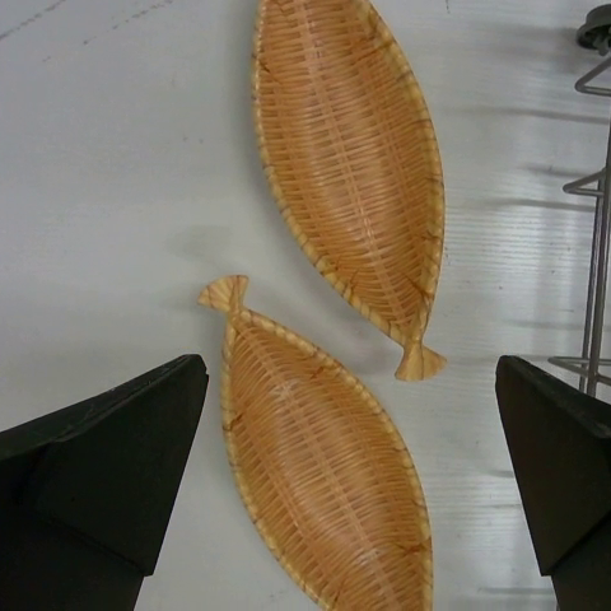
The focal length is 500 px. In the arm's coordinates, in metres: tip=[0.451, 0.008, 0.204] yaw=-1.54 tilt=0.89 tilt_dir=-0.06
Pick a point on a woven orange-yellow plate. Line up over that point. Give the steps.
Woven orange-yellow plate: at (345, 134)
Spot straight below the gripper: (338, 335)
Offset right in the image ≈ 0.005 m
Offset up in the image ≈ 0.131 m
Image right, in the arm's axes = (cos(yaw), sin(yaw)) = (cos(-1.54), sin(-1.54)) = (0.031, -1.000)
Image up, in the arm's axes = (-sin(yaw), cos(yaw)) = (1.000, 0.031)
Move = offset right × image right + offset up × image up = 0.005 × (0.031, -1.000) + 0.131 × (1.000, 0.031) = (0.131, -0.001) m
Goal = tip + move = (0.451, 0.008) + (0.131, -0.001) = (0.582, 0.007) m
Length of the move = √(0.131² + (-0.001)²) = 0.131 m
Lined up before the move (within 0.02 m)? 0.131 ≥ 0.02, so no
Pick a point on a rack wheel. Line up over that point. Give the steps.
Rack wheel: at (597, 35)
Spot straight below the gripper: (338, 335)
Offset right in the image ≈ 0.170 m
Offset up in the image ≈ 0.196 m
Image right, in the arm's axes = (cos(yaw), sin(yaw)) = (cos(-1.54), sin(-1.54)) = (0.031, -1.000)
Image up, in the arm's axes = (-sin(yaw), cos(yaw)) = (1.000, 0.031)
Move = offset right × image right + offset up × image up = 0.170 × (0.031, -1.000) + 0.196 × (1.000, 0.031) = (0.201, -0.164) m
Goal = tip + move = (0.451, 0.008) + (0.201, -0.164) = (0.652, -0.156) m
Length of the move = √(0.201² + (-0.164)²) = 0.259 m
Lined up before the move (within 0.02 m)? 0.259 ≥ 0.02, so no
